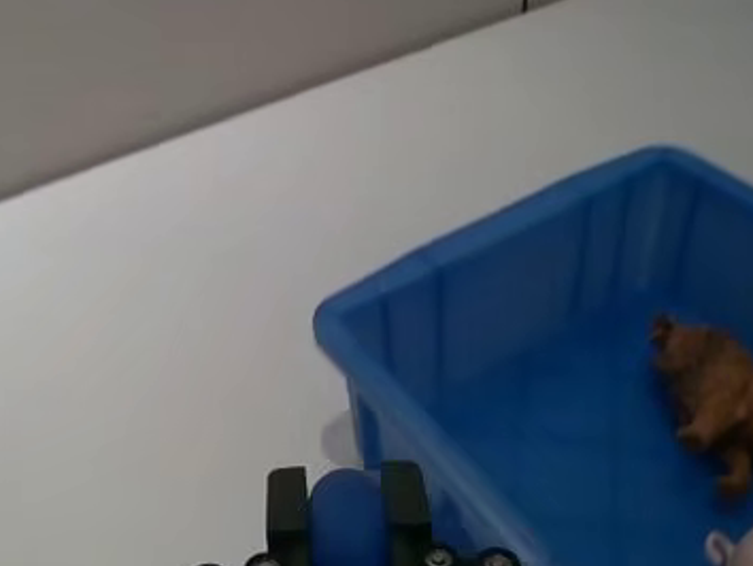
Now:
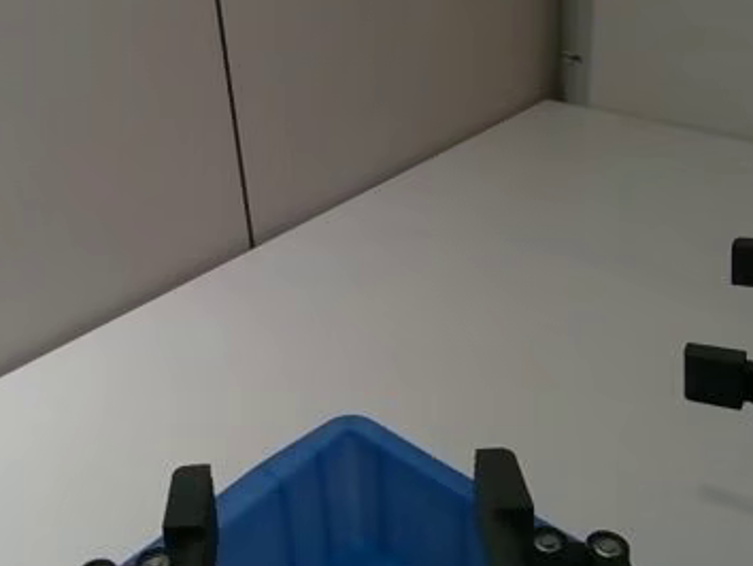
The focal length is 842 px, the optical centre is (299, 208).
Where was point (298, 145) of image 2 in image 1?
out of view
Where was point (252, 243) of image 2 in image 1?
[525, 6]
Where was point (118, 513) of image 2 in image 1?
[389, 229]
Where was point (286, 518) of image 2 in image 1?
[585, 237]
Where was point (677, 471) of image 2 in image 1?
out of view
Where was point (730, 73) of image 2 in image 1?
out of view
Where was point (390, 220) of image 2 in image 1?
out of view
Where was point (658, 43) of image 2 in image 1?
out of view
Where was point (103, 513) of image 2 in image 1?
[375, 227]
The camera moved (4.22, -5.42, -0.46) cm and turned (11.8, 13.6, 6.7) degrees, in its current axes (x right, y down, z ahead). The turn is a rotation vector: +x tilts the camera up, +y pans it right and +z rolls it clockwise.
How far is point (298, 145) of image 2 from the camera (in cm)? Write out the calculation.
Match in image 1: out of view, so can't triangulate
Estimated depth: about 67.0 cm
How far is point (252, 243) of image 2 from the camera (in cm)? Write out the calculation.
Match in image 1: (525, 6)
Lens distortion: small
Without the rotation = (525, 6) rotated by (-11.8, -13.6, -6.7) degrees = (303, 175)
Shift in y = 175 - 243 = -68 px
Pixels from centre = 175 - 208 = -33 px
Depth = (focal length * move down - pixels from centre * move ahead) / shift = (842 * (-5.42) - (-33) * (-0.46)) / (-68) = (-4563.64 - 15.18) / (-68) = -4578.82 / (-68) = 67.3 cm
